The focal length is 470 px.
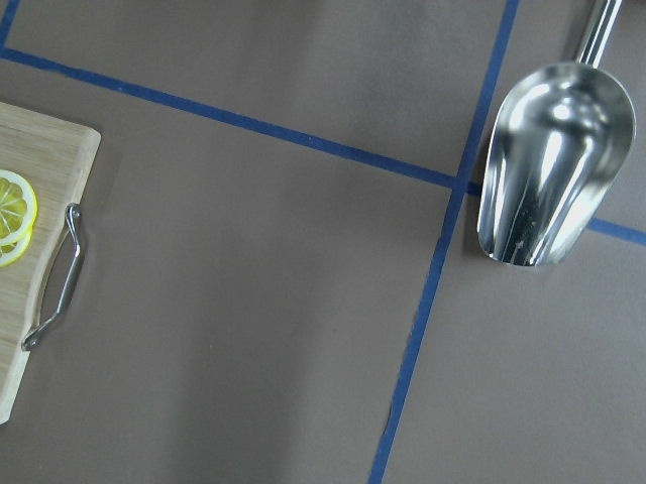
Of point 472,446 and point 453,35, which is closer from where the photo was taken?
point 472,446

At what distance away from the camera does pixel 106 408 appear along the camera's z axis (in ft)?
1.199

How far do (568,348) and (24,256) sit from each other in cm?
42.7

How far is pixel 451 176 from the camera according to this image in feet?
1.225

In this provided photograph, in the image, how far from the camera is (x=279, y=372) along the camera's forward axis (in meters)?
0.365

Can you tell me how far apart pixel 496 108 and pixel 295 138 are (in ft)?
0.540

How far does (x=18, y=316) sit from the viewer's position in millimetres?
359

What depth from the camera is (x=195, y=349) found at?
0.368 m

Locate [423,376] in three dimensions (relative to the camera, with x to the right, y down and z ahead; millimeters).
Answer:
(77, 106, 362)

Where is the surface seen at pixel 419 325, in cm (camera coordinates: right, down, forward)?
(7.4, 6.6, 36.5)

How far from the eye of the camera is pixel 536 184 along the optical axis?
0.349 metres

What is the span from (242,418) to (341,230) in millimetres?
166

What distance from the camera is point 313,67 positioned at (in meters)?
0.382

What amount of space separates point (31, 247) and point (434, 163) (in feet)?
1.058

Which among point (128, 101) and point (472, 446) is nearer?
point (472, 446)

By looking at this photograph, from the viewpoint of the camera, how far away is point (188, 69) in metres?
0.385

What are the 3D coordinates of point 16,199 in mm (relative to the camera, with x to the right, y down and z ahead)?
(-238, -32, 359)

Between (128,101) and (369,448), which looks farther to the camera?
(128,101)

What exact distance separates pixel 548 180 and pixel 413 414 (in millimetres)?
205

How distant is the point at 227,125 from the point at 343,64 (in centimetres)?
10.7

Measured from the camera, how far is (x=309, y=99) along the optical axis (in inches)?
14.98
